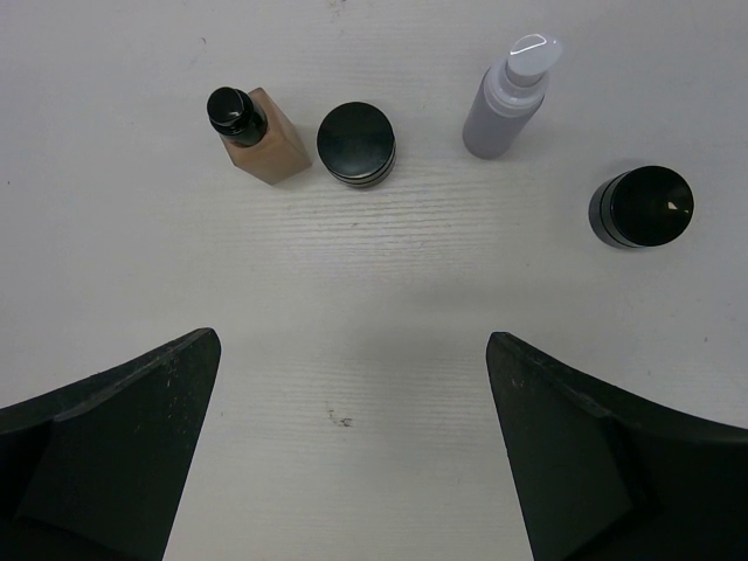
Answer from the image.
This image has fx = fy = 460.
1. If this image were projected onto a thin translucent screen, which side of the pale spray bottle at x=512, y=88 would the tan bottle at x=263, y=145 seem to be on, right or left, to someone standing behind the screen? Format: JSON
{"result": "right"}
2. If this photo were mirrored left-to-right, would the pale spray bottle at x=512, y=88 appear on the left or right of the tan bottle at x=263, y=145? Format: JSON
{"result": "left"}
